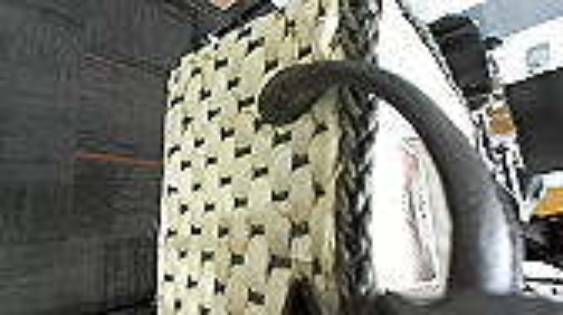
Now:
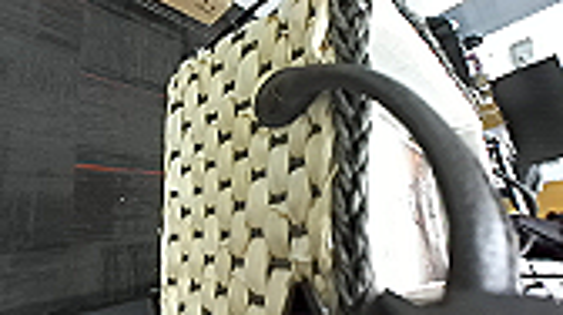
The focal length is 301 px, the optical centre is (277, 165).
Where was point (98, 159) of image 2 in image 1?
[101, 147]
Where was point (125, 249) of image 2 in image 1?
[126, 243]
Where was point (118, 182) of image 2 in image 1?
[121, 173]
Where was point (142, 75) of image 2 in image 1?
[149, 58]
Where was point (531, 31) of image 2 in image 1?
[550, 36]
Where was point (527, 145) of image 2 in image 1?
[534, 155]
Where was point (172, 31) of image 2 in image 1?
[183, 13]
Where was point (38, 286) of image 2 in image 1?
[34, 281]
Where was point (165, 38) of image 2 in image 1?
[175, 20]
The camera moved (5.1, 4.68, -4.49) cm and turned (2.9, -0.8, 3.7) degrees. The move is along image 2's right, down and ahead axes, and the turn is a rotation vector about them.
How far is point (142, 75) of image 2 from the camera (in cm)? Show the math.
Same point in image 1: (149, 58)
Lens distortion: small
Without the rotation = (149, 58) rotated by (-2.9, 0.8, -3.7) degrees = (150, 84)
Shift in y = 84 - 75 = 9 px, too small to triangulate
Depth: about 117.1 cm
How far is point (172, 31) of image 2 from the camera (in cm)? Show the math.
Same point in image 1: (183, 13)
Lens distortion: small
Without the rotation = (183, 13) rotated by (-2.9, 0.8, -3.7) degrees = (181, 38)
Shift in x = 181 - 172 = 9 px, too small to triangulate
Depth: about 134.5 cm
